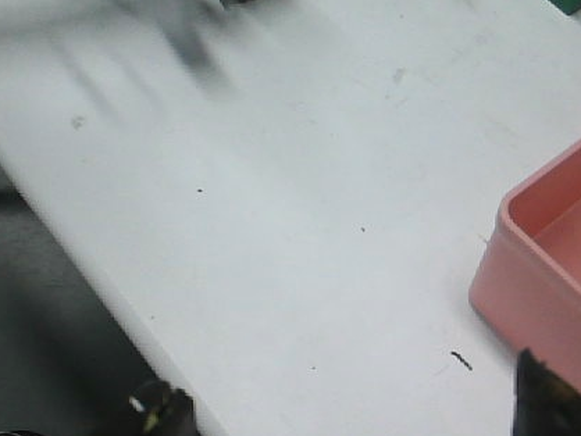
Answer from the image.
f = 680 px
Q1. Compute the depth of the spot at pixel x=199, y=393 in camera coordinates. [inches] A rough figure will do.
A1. approx. 15 in

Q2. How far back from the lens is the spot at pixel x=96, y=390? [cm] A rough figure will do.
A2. approx. 115 cm

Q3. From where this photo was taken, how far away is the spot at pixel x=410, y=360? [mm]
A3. approx. 391 mm

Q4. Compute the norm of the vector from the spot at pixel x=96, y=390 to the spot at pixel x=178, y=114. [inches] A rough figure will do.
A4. approx. 32 in

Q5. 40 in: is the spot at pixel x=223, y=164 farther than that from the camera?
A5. no

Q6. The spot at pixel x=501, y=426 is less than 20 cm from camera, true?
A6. no

